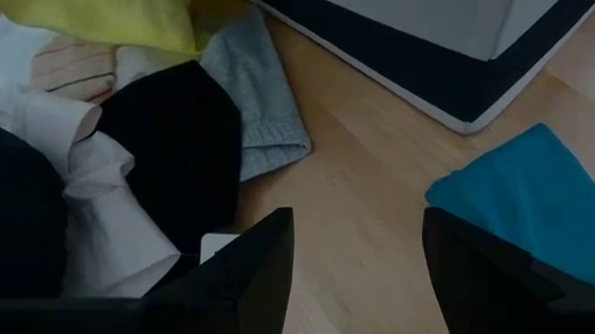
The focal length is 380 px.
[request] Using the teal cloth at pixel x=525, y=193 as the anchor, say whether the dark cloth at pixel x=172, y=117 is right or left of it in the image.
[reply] left
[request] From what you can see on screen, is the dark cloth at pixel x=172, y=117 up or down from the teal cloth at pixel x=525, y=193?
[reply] up
